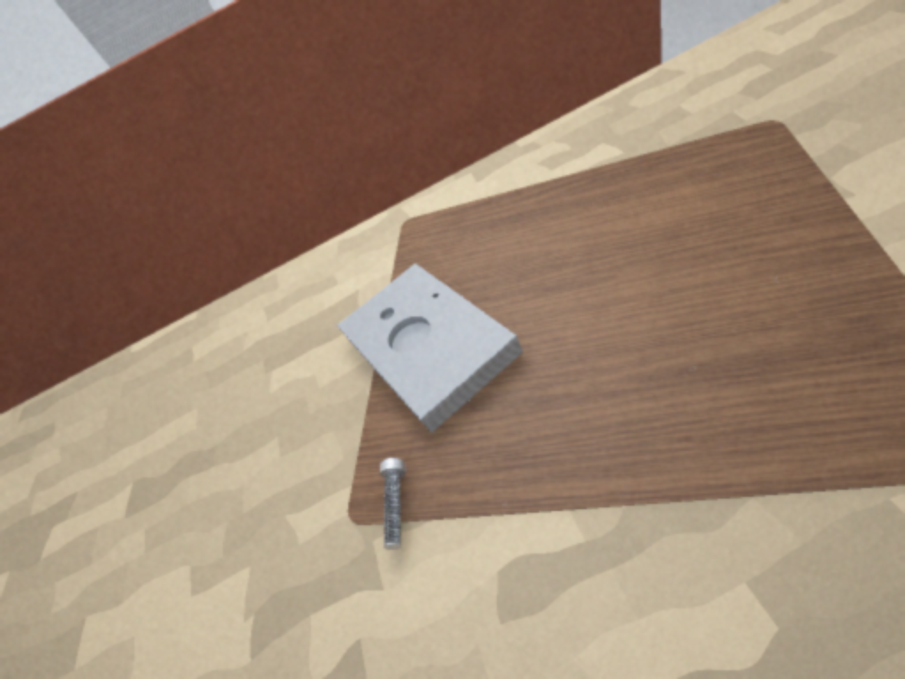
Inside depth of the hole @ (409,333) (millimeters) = 6
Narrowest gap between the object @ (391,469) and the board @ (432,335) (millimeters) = 21
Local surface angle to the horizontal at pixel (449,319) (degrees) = 0
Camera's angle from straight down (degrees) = 44
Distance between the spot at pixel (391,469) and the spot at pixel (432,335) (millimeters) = 80
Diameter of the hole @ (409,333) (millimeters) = 27
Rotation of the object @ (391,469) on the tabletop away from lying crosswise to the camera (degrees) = 85
